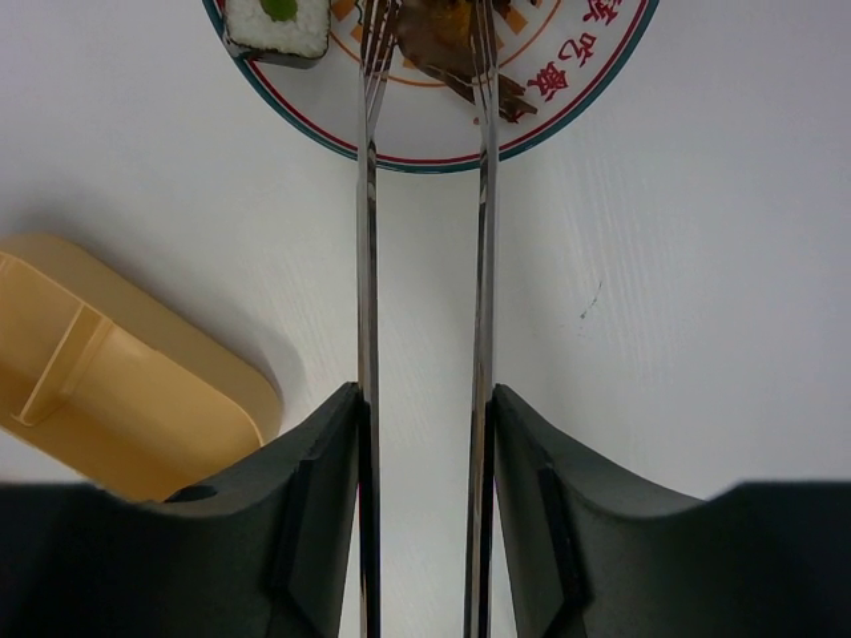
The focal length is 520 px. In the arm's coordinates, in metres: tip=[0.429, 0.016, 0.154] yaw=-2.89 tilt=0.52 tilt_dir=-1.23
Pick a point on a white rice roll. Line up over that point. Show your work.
White rice roll: pixel (277, 24)
Spot straight below the gripper: (441, 269)
Gap right in the image ≈ -0.064 m
Gap up in the image ≈ 0.112 m
Image right, in the arm's axes = (cos(yaw), sin(yaw)) = (cos(-2.89), sin(-2.89)) = (-0.969, -0.249)
Image up, in the arm's axes = (-sin(yaw), cos(yaw)) = (0.249, -0.969)
Move = gap right × image right + gap up × image up = -0.064 × (-0.969, -0.249) + 0.112 × (0.249, -0.969) = (0.090, -0.093) m
Target = tip + move = (0.429, 0.016) + (0.090, -0.093) = (0.519, -0.077) m
Length of the move = √(0.090² + (-0.093)²) = 0.129 m
Lined up already (within 0.02 m)? 0.129 ≥ 0.02, so no
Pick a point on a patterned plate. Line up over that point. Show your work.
Patterned plate: pixel (585, 93)
Spot straight below the gripper: (441, 269)
Gap right in the image ≈ 0.065 m
Gap up in the image ≈ 0.085 m
Image right, in the arm's axes = (cos(yaw), sin(yaw)) = (cos(-2.89), sin(-2.89)) = (-0.969, -0.249)
Image up, in the arm's axes = (-sin(yaw), cos(yaw)) = (0.249, -0.969)
Move = gap right × image right + gap up × image up = 0.065 × (-0.969, -0.249) + 0.085 × (0.249, -0.969) = (-0.042, -0.099) m
Target = tip + move = (0.429, 0.016) + (-0.042, -0.099) = (0.387, -0.083) m
Length of the move = √((-0.042)² + (-0.099)²) = 0.108 m
Lined up already (within 0.02 m)? 0.108 ≥ 0.02, so no
